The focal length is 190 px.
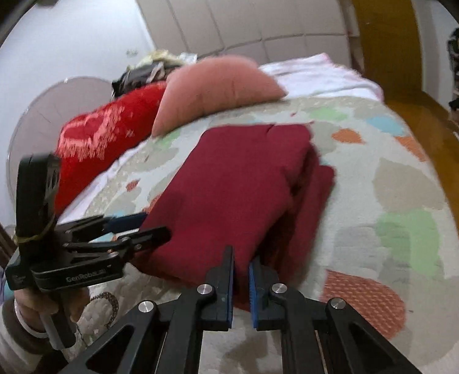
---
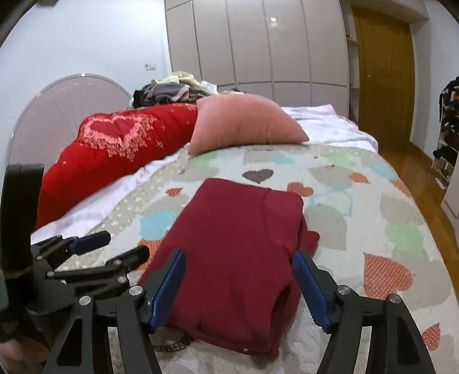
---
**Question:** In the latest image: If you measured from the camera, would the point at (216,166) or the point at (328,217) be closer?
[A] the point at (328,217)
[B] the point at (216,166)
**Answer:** [A]

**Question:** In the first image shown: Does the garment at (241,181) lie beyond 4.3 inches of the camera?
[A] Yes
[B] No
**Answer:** [A]

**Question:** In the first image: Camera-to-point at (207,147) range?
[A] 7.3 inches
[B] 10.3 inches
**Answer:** [B]

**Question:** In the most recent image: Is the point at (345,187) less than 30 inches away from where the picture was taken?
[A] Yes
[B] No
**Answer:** [A]

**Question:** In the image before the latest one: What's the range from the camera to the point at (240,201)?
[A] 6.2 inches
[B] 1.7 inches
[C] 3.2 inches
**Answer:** [A]

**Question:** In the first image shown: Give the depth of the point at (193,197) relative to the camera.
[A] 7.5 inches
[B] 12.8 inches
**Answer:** [A]

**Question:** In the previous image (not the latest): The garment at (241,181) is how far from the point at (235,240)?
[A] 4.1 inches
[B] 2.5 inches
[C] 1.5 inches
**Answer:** [B]

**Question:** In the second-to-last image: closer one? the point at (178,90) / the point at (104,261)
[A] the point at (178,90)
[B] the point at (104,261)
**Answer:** [B]

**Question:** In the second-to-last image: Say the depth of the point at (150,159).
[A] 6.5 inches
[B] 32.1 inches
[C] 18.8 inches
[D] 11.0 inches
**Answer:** [C]

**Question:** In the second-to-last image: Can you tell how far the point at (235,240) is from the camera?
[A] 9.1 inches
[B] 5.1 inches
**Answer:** [B]

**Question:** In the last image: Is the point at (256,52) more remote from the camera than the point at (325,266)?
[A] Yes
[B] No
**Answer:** [A]

